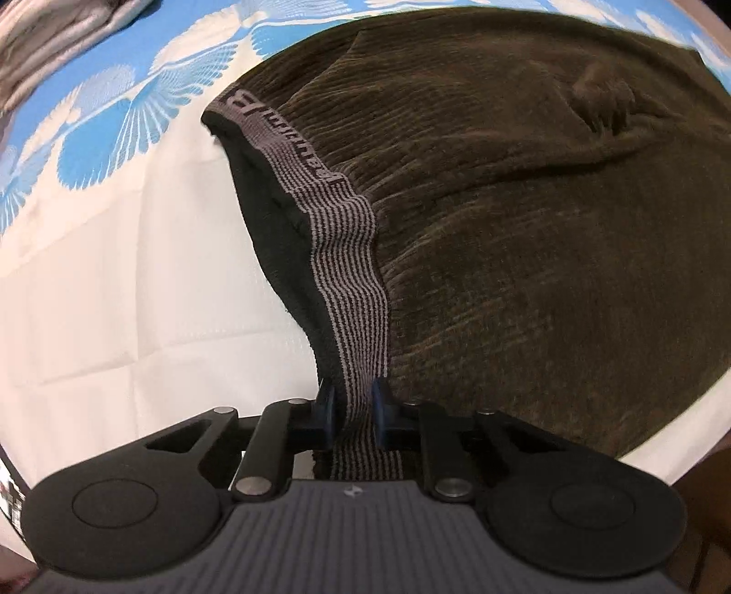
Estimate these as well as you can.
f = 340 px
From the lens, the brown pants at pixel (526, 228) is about 188 millimeters away.
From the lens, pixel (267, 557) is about 42 millimeters away.
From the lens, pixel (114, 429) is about 198 millimeters away.
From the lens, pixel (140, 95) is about 293 millimeters away.
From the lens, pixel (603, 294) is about 178 millimeters away.
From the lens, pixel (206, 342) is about 210 millimeters away.
